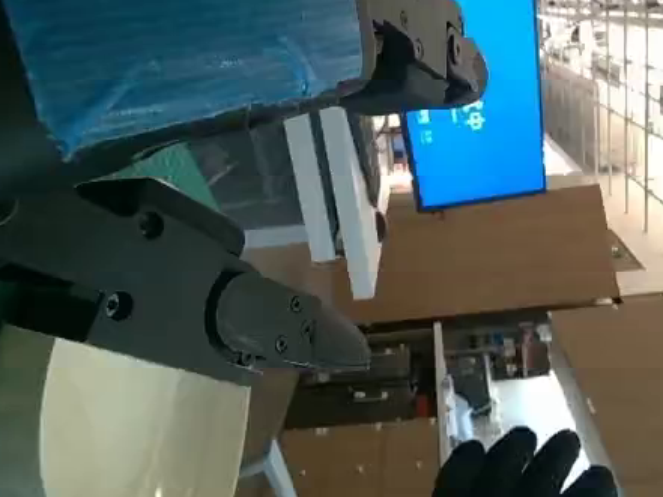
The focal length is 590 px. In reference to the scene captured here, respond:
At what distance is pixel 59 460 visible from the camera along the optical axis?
33.3 centimetres

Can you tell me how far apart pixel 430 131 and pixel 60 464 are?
1.096 metres

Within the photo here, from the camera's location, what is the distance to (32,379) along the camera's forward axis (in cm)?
27.4

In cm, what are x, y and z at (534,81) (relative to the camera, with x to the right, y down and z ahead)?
(43.3, -35.6, 121.2)

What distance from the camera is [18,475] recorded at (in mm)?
268

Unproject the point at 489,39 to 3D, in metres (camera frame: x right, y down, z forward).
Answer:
(0.328, -0.434, 1.184)

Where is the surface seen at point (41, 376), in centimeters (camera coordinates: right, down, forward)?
(-12.8, 5.6, 27.3)

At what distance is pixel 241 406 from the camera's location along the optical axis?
46.7 centimetres

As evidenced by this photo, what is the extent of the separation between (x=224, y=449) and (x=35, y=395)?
206 millimetres

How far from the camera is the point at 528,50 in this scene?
1184mm

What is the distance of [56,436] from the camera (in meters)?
0.332

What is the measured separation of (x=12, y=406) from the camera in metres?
0.273

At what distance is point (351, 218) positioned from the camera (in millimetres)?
1359

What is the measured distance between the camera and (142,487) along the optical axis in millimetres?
407
